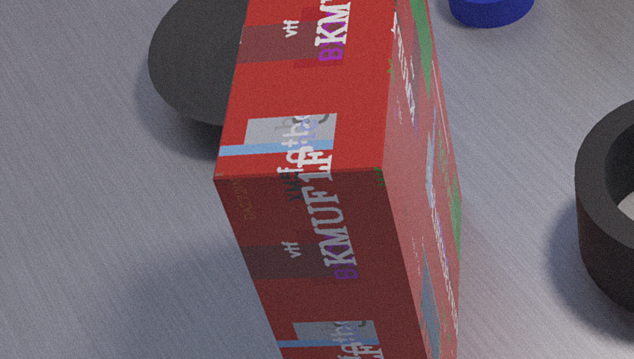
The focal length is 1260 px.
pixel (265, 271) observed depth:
18 inches
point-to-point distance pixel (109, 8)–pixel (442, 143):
12 inches
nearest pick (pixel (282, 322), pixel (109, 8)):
pixel (282, 322)
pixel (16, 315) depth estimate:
25 inches
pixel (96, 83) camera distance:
30 inches
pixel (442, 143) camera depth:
22 inches
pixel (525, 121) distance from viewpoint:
26 inches
